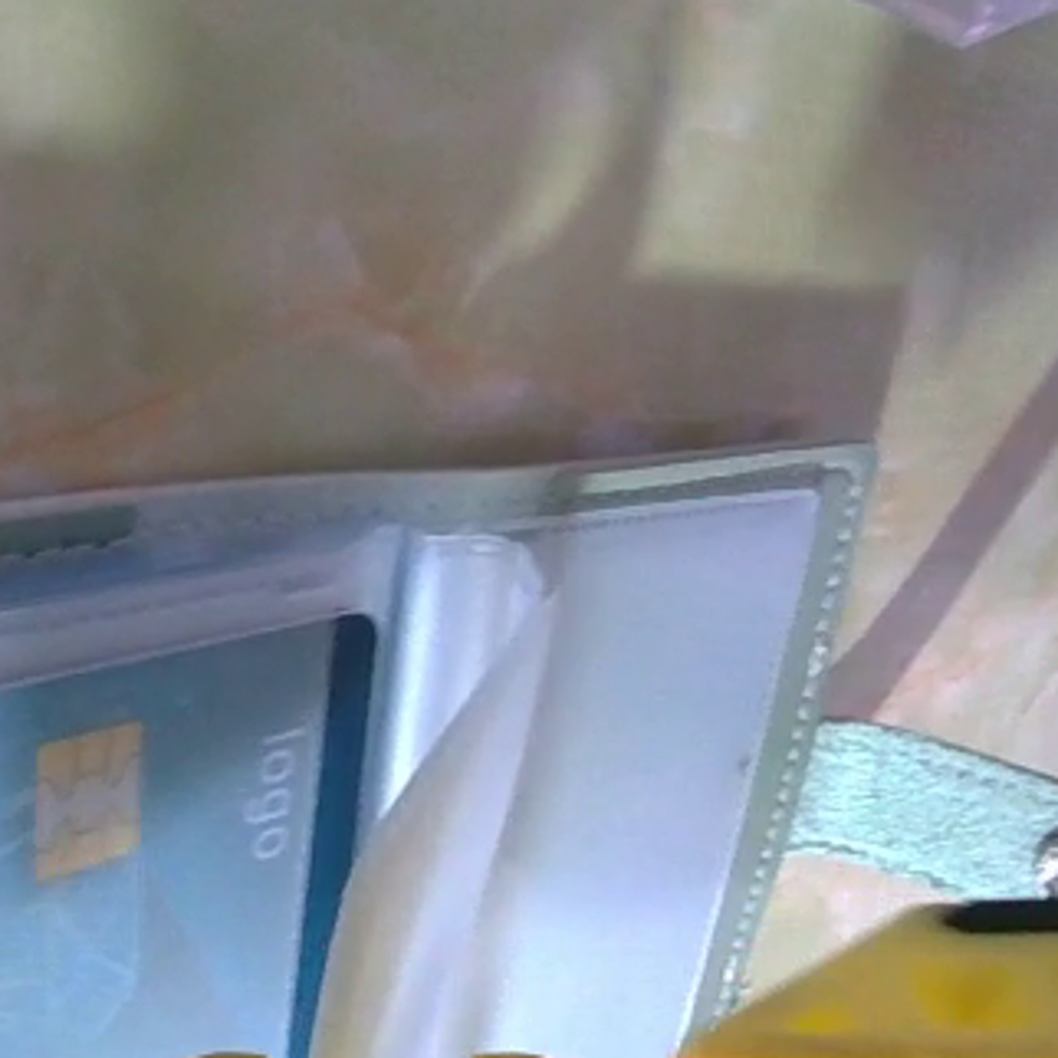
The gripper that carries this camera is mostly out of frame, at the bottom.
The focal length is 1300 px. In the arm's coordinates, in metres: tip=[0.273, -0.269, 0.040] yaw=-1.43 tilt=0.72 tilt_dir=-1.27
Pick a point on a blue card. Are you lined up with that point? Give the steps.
Blue card: pixel (8, 898)
Spot straight below the gripper: (248, 941)
Gap right in the image ~ -0.019 m
Gap up in the image ~ 0.013 m
Image right, in the arm's axes = (cos(yaw), sin(yaw)) = (cos(-1.43), sin(-1.43)) = (0.140, -0.990)
Image up, in the arm's axes = (-sin(yaw), cos(yaw)) = (0.990, 0.140)
Move = gap right * image right + gap up * image up = -0.019 * (0.140, -0.990) + 0.013 * (0.990, 0.140) = (0.010, 0.021) m
Target = tip + move = (0.273, -0.269) + (0.010, 0.021) = (0.283, -0.248) m
Distance to move = sqrt(0.010**2 + 0.021**2) = 0.023 m
Lined up (within 0.02 m)? 0.023 >= 0.02, so no
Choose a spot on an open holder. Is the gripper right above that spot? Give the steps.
Open holder: pixel (665, 800)
Spot straight below the gripper: (248, 941)
Gap right in the image ~ 0.061 m
Gap up in the image ~ -0.012 m, ignoring height (the point only appears above the landing spot because of the viewpoint)
Image right, in the arm's axes = (cos(yaw), sin(yaw)) = (cos(-1.43), sin(-1.43)) = (0.140, -0.990)
Image up, in the arm's axes = (-sin(yaw), cos(yaw)) = (0.990, 0.140)
Move = gap right * image right + gap up * image up = 0.061 * (0.140, -0.990) + (-0.012) * (0.990, 0.140) = (-0.003, -0.062) m
Target = tip + move = (0.273, -0.269) + (-0.003, -0.062) = (0.270, -0.331) m
Distance to move = sqrt((-0.003)**2 + (-0.062)**2) = 0.062 m
Lined up (within 0.02 m)? 0.062 >= 0.02, so no
